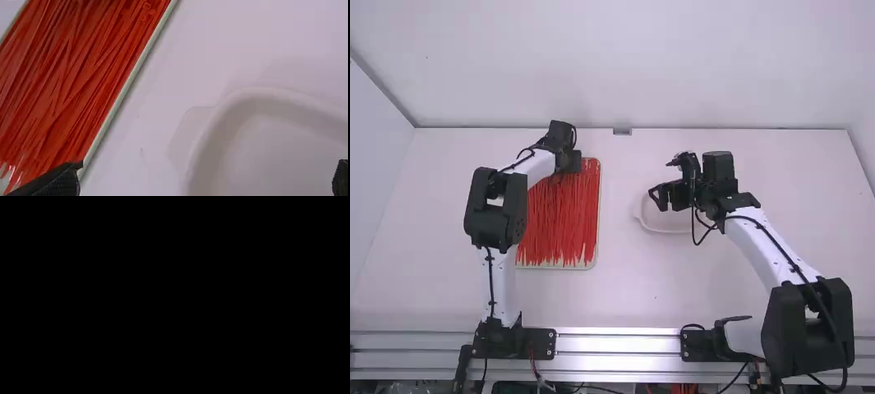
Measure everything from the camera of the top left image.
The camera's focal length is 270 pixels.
[INFO] the white dish @ (294, 106) distance (gripper tips): 156 mm
